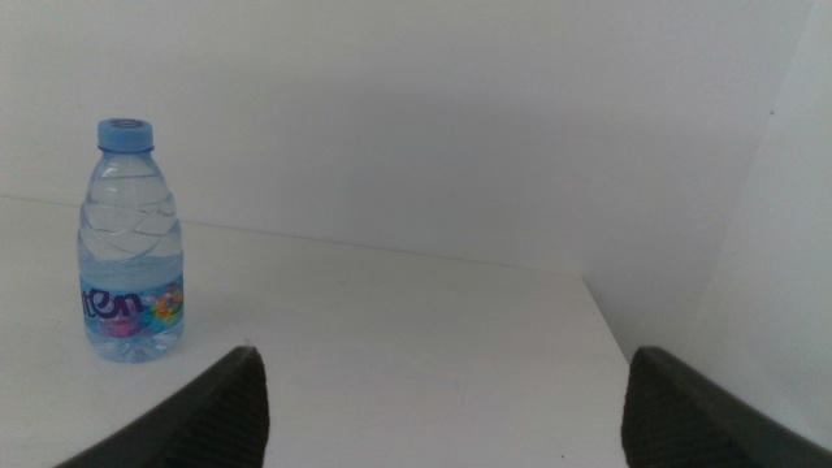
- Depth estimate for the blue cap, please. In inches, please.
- I'd say 14.4 inches.
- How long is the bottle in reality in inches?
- I'd say 6.5 inches.
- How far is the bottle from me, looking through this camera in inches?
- Somewhere near 15.0 inches.
